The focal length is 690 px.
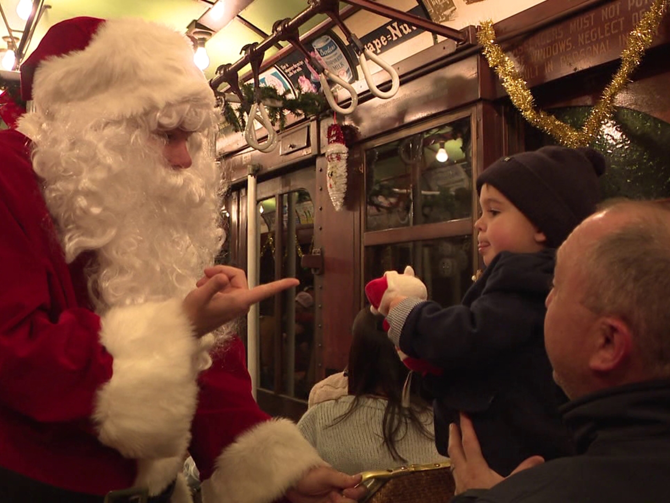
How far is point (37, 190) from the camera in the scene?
120cm

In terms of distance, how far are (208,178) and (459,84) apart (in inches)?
64.4

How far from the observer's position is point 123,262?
4.12 ft

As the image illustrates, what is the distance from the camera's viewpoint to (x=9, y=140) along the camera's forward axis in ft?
4.03

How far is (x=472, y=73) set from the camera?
281cm

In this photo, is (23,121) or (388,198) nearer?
(23,121)

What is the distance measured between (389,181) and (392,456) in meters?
1.82

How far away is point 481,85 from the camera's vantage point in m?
2.77

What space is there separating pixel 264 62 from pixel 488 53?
1.14 m

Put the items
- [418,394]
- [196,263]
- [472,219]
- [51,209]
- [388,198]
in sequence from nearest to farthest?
[51,209], [196,263], [418,394], [472,219], [388,198]

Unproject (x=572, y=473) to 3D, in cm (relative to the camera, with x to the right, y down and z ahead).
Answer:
(28, 26, 82)

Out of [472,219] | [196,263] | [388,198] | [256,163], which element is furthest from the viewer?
[256,163]

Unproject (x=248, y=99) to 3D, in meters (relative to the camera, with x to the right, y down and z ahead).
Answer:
(-0.41, -0.71, 3.25)

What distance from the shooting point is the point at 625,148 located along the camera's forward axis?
2.52 metres

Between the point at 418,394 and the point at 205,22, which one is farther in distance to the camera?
the point at 205,22

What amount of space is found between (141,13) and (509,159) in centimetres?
294

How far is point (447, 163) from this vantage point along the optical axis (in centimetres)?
306

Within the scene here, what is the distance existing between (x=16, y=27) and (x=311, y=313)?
238cm

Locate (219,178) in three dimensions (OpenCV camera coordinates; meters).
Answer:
(-0.27, -0.17, 1.65)

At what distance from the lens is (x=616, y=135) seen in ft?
8.34

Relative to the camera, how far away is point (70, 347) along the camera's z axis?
1.05 m

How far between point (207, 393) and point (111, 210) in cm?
43

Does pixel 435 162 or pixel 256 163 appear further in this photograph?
pixel 256 163
